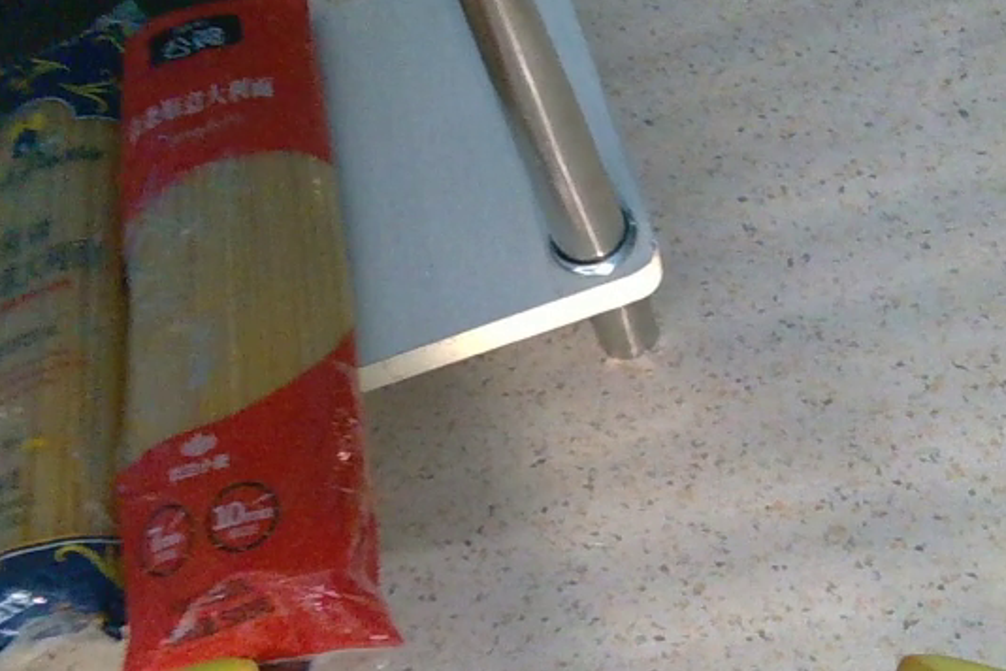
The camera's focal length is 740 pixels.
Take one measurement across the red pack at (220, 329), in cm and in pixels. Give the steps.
Real size ≈ 7.7 cm
Edges: (131, 341), (351, 312)
Size in the image = √((351 − 131)² + (341 − 312)²) = 222 px
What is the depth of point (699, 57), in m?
0.359
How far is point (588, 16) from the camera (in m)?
0.390
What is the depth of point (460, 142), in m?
0.284
